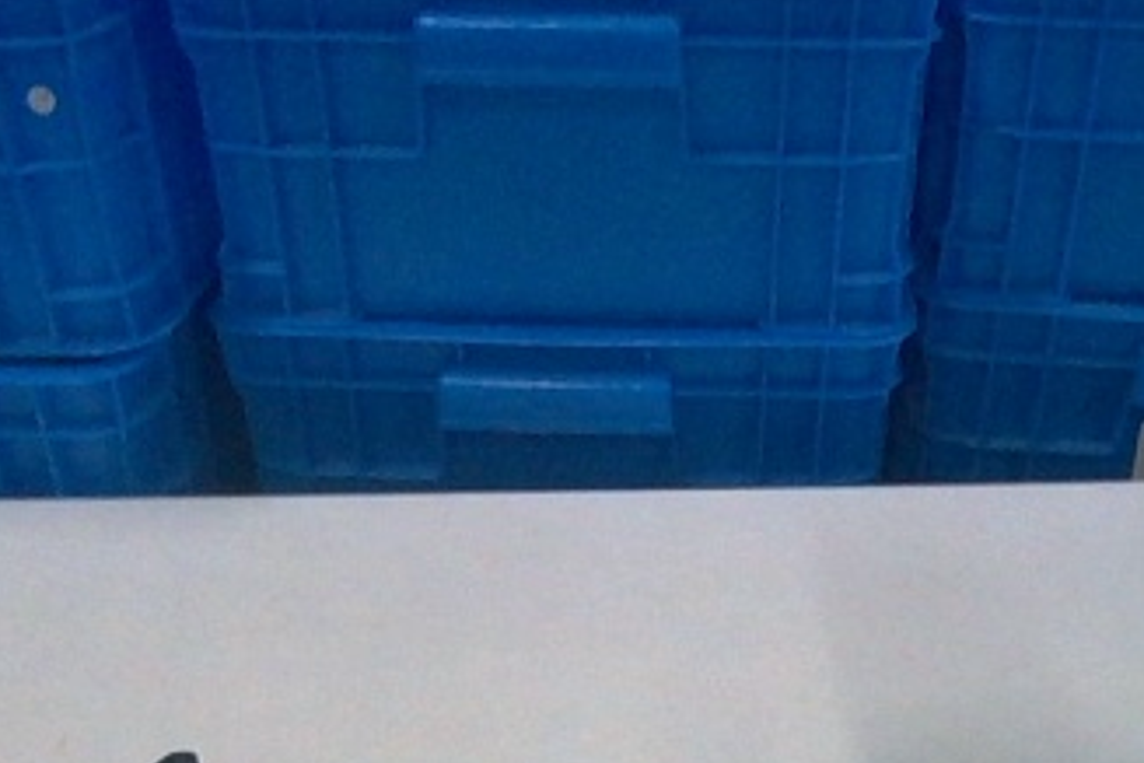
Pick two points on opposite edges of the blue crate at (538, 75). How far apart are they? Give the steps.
True size ≈ 28.9 cm
Endpoints: (201, 75), (921, 75)
Size in the image = 921 - 201 = 720 px
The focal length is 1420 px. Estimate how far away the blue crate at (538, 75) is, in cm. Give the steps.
Distance = focal length * true size / size in the image = 1420 * 28.9 / 720 = 57.0 cm
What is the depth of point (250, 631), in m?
0.522
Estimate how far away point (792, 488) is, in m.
0.664
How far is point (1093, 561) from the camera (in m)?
0.561
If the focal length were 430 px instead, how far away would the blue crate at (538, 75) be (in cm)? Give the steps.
Distance = focal length * true size / size in the image = 430 * 28.9 / 720 = 17.3 cm
